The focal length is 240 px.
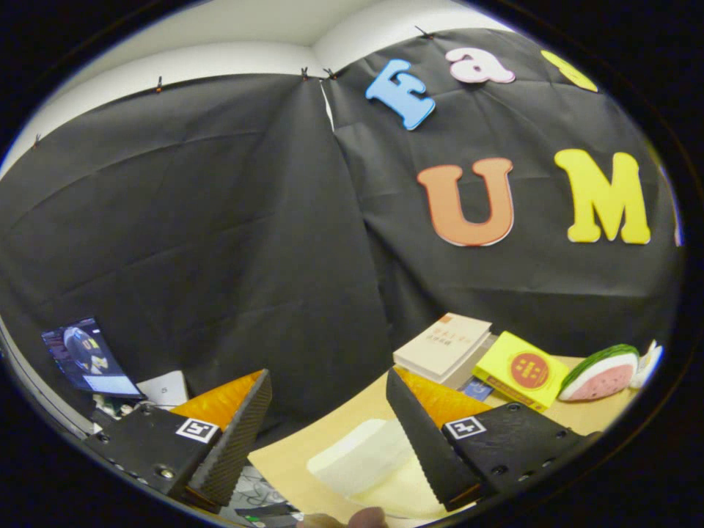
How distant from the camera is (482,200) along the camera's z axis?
0.659m

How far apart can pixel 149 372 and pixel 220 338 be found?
14.66 inches

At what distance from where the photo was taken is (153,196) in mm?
532

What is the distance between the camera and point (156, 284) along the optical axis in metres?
0.565

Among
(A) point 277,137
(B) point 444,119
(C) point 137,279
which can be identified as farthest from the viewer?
(A) point 277,137

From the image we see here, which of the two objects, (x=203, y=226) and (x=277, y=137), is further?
(x=277, y=137)

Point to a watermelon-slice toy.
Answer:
(602, 372)

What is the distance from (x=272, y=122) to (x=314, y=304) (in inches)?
33.20

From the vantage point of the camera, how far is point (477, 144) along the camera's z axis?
603 mm

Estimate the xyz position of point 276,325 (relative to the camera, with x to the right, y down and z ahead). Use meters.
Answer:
(-0.264, 0.249, 0.784)

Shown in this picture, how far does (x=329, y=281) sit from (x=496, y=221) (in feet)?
2.106

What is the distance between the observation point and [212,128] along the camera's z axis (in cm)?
60.4

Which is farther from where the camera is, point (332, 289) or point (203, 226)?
point (332, 289)

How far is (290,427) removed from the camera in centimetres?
80.8

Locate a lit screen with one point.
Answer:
(89, 359)

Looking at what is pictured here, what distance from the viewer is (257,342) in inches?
29.47

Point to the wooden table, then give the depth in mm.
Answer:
(327, 433), 426 mm

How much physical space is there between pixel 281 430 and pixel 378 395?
2.110 ft

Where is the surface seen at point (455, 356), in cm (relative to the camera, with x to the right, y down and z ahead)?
(25.6, 25.5, 49.6)

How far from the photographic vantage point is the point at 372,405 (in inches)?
20.46
